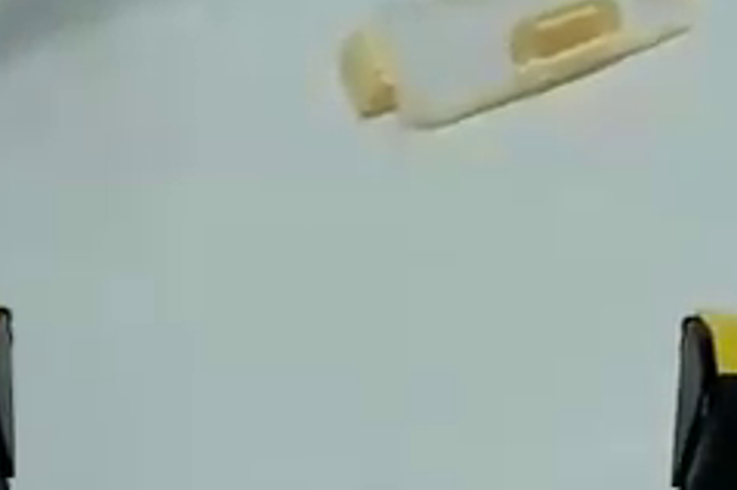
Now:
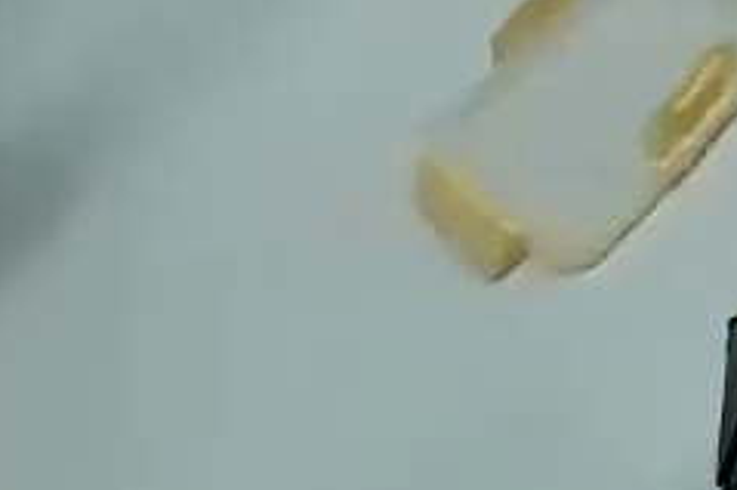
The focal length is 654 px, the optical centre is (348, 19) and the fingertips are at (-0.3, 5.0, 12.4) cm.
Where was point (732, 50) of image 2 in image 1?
[612, 7]
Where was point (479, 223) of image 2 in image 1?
[369, 74]
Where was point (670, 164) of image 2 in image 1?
[528, 72]
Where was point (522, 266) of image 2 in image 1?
[389, 114]
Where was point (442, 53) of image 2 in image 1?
out of view
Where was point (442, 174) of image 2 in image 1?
[363, 40]
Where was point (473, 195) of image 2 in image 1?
[374, 56]
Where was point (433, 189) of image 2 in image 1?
[352, 49]
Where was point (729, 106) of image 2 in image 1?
[601, 51]
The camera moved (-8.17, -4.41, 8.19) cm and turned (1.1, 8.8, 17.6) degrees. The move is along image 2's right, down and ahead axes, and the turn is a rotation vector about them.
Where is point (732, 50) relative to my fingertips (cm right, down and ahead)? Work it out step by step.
Same point in image 1: (612, 7)
Lens distortion: too large to triangulate
Depth ≈ 23.5 cm
Right of the camera ≈ 15.8 cm
Down from the camera ≈ 1.3 cm
Offset = (right, down, depth) - fingertips = (15.8, 1.3, 23.5) - (-0.3, 5.0, 12.4) = (16.1, -3.7, 11.1) cm
Between the fingers? no
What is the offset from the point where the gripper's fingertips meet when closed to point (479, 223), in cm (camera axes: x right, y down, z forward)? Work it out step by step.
Same point in image 1: (369, 74)
Lens distortion: small
Corrected for the turn = (369, 74) rotated by (-1.1, -8.8, -17.6) degrees = (287, 93)
Parallax in x = 287 - 479 = -192 px
Pixels from centre = 287 - 348 = -61 px
Depth = (focal length · move right - pixels from centre · move ahead) / parallax = (654 · (-8.17) - (-61) · 8.19) / (-192) = (-5343.18 - (-499.59)) / (-192) = -4843.59 / (-192) = 25.2 cm
Right of the camera ≈ 5.3 cm
Down from the camera ≈ 8.3 cm
Offset = (right, down, depth) - fingertips = (5.3, 8.3, 25.2) - (-0.3, 5.0, 12.4) = (5.6, 3.3, 12.8) cm
Between the fingers? no
